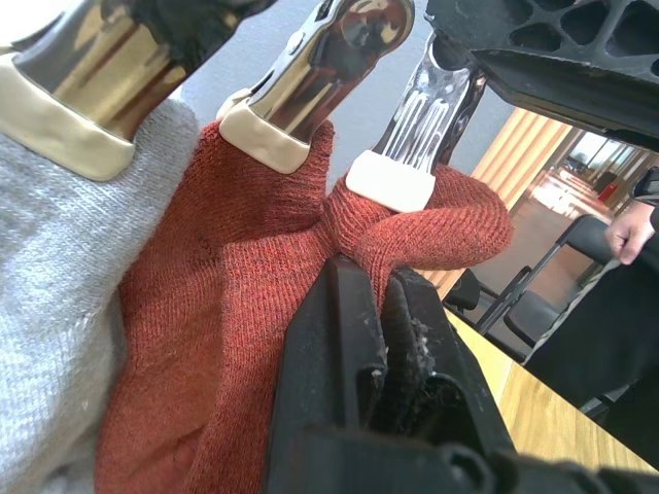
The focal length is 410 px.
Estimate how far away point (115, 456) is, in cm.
11.1
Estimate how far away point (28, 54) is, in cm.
6.4
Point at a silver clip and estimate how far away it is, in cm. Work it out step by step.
Location: (335, 50)
Endpoints: (302, 27), (359, 80)
Size in pixels = sqrt((359 - 302)^2 + (80 - 27)^2) = 78 px
Real size ≈ 1.7 cm
Depth = focal length * real size / size in pixels = 410 * 1.7 / 78 = 8.9 cm
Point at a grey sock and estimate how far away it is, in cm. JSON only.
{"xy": [74, 232], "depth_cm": 7.2}
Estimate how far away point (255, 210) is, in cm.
10.7
